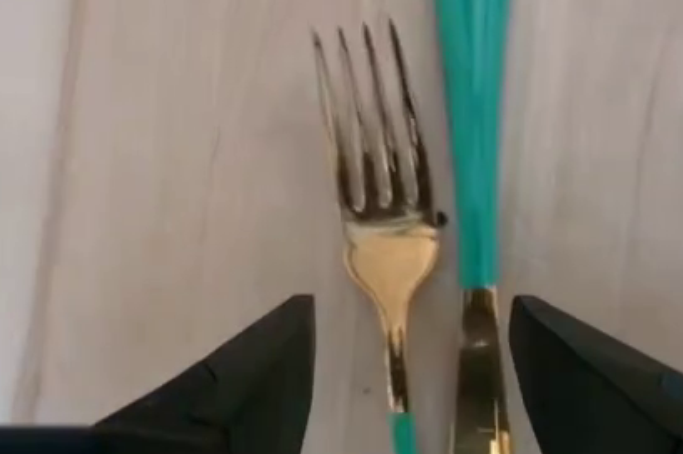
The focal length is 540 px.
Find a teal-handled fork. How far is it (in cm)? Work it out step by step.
Location: (389, 217)
Edges: (352, 279), (433, 266)
Size in pixels = √((433 - 352)² + (279 - 266)²) = 82 px
Physical size ≈ 2.1 cm
Depth = focal length × physical size / size in pixels = 540 × 2.1 / 82 = 13.8 cm
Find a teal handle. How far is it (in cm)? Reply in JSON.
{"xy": [465, 15], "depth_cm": 13.4}
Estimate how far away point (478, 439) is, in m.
0.128
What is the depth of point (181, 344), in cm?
15.0
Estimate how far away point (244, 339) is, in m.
0.082
